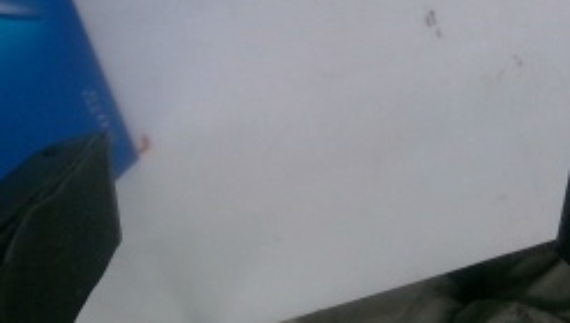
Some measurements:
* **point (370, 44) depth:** 29.1 cm
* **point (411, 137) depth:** 30.9 cm
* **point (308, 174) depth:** 31.7 cm
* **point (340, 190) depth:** 32.0 cm
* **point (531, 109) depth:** 30.3 cm
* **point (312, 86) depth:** 29.9 cm
